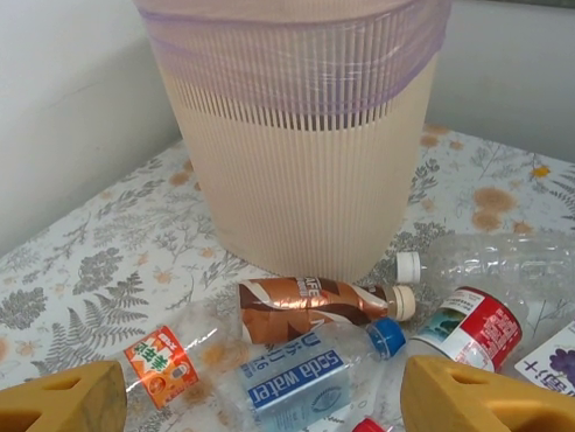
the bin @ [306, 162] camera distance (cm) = 36.3
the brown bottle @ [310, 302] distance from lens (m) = 0.404
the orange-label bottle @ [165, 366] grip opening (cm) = 4.1
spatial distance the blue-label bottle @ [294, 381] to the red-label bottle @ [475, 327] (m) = 0.144
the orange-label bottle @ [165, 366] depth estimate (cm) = 37.2
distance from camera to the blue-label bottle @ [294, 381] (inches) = 13.6
